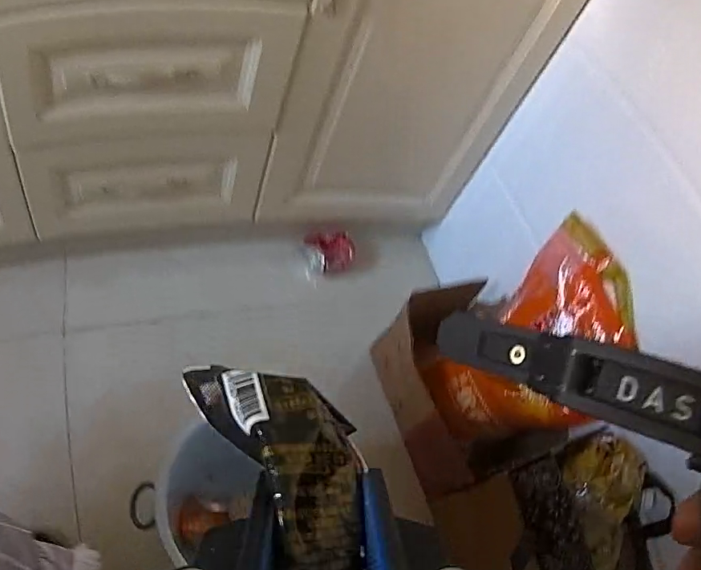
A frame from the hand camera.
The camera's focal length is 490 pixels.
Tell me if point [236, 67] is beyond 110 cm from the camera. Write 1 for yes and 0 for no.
0
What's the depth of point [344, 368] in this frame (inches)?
Its depth is about 35.8 in.
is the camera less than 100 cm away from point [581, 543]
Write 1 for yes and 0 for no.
1
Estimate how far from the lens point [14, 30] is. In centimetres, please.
It's roughly 44.1 cm from the lens.
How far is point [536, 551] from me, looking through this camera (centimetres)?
The camera is 54.2 cm from point [536, 551].
